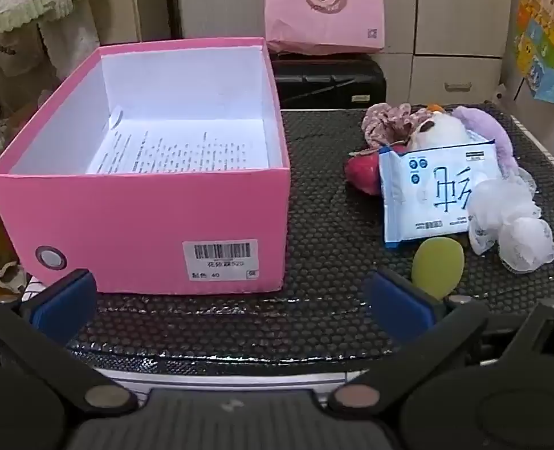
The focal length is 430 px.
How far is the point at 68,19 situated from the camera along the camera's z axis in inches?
41.53

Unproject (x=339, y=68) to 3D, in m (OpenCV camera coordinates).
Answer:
(0.168, -0.396, 1.032)

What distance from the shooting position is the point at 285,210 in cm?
26.3

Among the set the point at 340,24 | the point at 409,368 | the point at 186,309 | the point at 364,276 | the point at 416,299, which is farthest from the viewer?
the point at 340,24

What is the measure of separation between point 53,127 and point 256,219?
21.4cm

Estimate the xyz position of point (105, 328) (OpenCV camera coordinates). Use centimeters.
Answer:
(-11.9, 7.6, 27.8)

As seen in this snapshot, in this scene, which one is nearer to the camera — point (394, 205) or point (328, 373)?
point (328, 373)

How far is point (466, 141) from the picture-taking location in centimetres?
37.1

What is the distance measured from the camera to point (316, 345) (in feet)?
0.911

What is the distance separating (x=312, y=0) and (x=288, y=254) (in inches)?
33.85

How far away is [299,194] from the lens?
412 millimetres

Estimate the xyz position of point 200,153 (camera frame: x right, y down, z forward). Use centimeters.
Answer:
(-8.4, -7.9, 46.1)

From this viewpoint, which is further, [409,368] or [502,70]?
[502,70]

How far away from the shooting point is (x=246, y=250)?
0.282 metres

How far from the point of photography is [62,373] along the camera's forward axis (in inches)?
2.53

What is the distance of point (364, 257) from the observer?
13.61 inches

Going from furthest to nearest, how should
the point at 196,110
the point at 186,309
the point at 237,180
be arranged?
the point at 196,110
the point at 186,309
the point at 237,180

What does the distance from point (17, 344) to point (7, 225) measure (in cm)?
23.7

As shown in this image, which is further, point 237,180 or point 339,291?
point 339,291

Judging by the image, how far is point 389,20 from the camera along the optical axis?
43.84 inches

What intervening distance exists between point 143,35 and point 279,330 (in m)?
1.233

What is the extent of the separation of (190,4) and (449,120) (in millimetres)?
940

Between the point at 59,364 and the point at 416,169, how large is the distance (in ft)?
1.071
